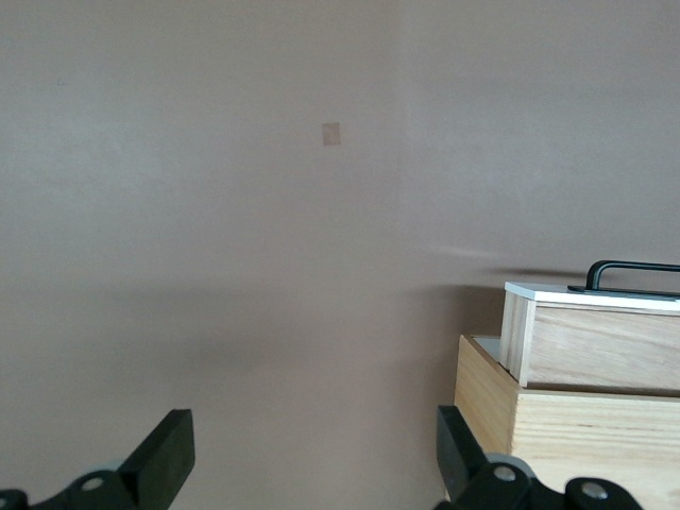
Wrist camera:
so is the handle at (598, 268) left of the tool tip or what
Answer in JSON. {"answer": false}
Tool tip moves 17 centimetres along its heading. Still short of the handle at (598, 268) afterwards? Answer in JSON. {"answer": true}
